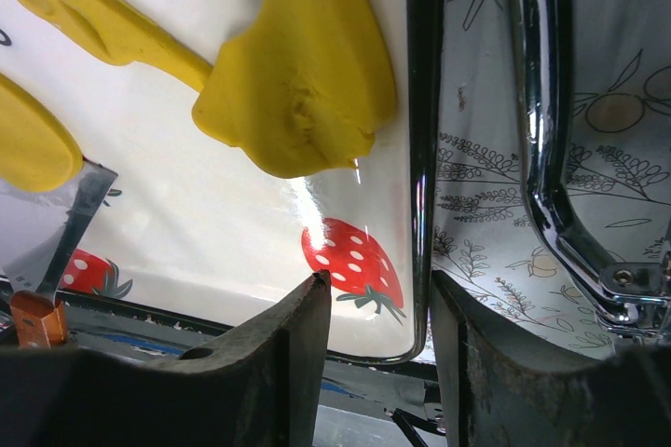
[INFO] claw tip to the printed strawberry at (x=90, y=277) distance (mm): 197
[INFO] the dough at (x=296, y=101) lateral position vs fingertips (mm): 19 left
